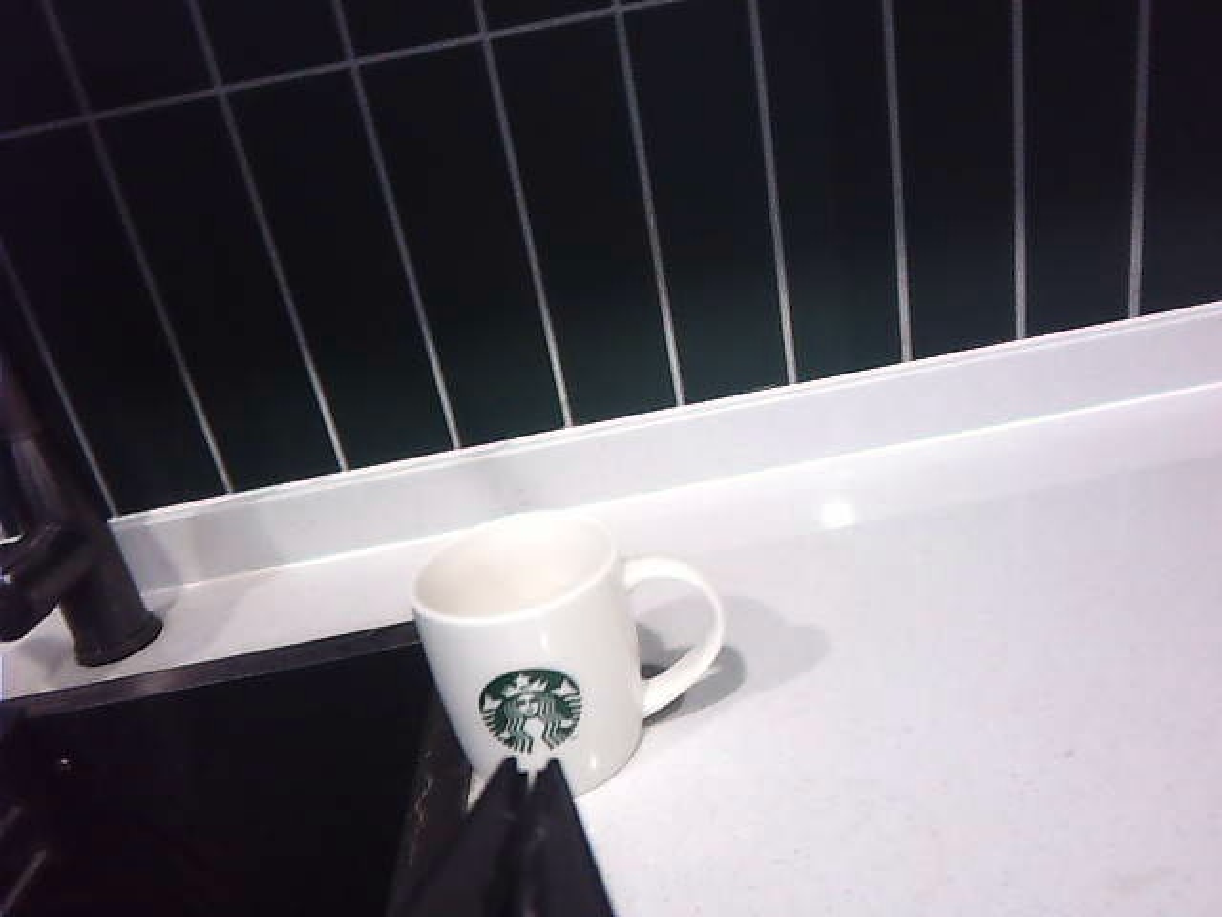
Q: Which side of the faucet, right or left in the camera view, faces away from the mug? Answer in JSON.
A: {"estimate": "left"}
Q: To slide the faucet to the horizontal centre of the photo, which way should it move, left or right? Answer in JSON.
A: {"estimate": "right"}
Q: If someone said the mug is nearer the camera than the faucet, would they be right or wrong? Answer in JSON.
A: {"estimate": "right"}
